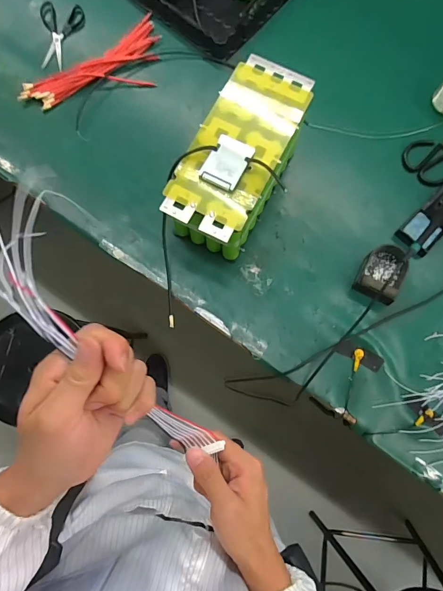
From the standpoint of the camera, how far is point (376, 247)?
71.0cm

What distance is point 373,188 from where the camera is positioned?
75.0 cm

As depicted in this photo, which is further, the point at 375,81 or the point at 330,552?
the point at 330,552

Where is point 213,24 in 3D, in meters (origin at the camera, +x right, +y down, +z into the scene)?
(-0.017, -0.582, 0.839)

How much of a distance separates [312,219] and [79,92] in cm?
54.4

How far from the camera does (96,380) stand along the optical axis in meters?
0.229

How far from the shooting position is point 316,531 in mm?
1160

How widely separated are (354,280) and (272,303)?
160 mm

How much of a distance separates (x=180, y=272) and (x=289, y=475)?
3.132 ft

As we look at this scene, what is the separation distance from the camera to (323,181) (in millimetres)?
748

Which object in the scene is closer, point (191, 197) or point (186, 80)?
point (191, 197)

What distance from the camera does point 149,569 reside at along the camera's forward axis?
0.275 m

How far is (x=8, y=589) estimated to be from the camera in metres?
0.225

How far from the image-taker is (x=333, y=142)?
75.8cm

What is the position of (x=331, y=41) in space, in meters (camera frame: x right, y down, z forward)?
(0.253, -0.578, 0.889)

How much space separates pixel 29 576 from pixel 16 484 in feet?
0.238

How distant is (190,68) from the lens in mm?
823

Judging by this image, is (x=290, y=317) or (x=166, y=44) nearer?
(x=290, y=317)

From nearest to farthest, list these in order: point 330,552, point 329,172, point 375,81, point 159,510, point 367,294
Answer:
point 159,510
point 367,294
point 329,172
point 375,81
point 330,552

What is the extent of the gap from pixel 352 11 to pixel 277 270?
0.686 m

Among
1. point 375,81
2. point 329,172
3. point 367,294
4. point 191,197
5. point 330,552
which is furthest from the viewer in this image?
point 330,552

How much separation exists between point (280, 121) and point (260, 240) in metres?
0.202

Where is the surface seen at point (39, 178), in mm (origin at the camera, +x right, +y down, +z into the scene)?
(-358, -227, 726)
